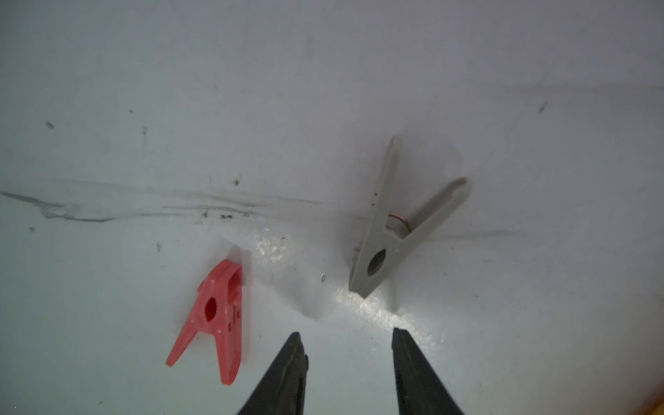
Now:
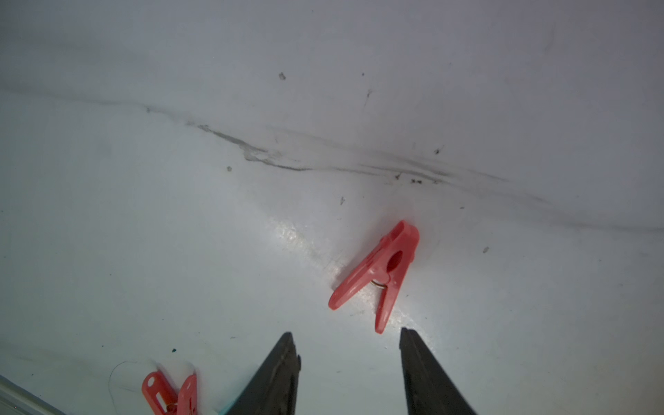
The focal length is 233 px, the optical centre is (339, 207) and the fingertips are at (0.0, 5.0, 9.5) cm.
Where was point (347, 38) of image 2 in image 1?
[101, 74]
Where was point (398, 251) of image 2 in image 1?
[210, 299]
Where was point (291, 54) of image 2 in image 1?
[50, 100]
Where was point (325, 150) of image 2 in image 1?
[122, 197]
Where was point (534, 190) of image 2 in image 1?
[350, 208]
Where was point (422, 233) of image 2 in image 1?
[248, 269]
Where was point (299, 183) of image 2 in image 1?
[106, 234]
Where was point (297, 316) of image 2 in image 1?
[134, 381]
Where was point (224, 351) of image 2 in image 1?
out of view
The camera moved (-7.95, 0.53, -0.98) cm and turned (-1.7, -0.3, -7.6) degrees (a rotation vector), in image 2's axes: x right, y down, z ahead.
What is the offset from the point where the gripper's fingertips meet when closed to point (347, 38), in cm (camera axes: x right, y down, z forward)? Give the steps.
Same point in image 1: (101, 74)
Lens distortion: small
Without the rotation = (101, 74) rotated by (1.7, 0.3, 7.6) degrees = (119, 34)
Parallax in x = 119 − 347 = -228 px
Pixels from centre = 119 − 339 = -220 px
Depth = (focal length × move right − pixels from centre × move ahead) / parallax = (233 × (-7.95) − (-220) × (-0.98)) / (-228) = (-1852.35 − 215.6) / (-228) = -2067.95 / (-228) = 9.1 cm
Right of the camera ≈ 0.3 cm
Down from the camera ≈ -6.2 cm
From the fingertips = (right, down, depth) − fingertips = (0.3, -6.2, 9.1) − (0.0, 5.0, 9.5) = (0.3, -11.2, -0.4) cm
Would closing now pinch that exact spot? no
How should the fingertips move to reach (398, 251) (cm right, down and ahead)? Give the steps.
Same point in image 1: (210, 299)
Lens distortion: small
Without the rotation = (210, 299) rotated by (1.7, 0.3, 7.6) degrees = (202, 273)
Parallax in x = 202 − 398 = -196 px
Pixels from centre = 202 − 339 = -137 px
Depth = (focal length × move right − pixels from centre × move ahead) / parallax = (233 × (-7.95) − (-137) × (-0.98)) / (-196) = (-1852.35 − 134.26) / (-196) = -1986.61 / (-196) = 10.1 cm
Right of the camera = (x − centre x) × depth / focal length = (398 − 339) × 10.1 / 233 = 2.6 cm
Down from the camera = (y − centre y) × depth / focal length = (251 − 207) × 10.1 / 233 = 1.9 cm
From the fingertips = (right, down, depth) − fingertips = (2.6, 1.9, 10.1) − (0.0, 5.0, 9.5) = (2.6, -3.1, 0.6) cm
Would closing now pinch that exact spot? no
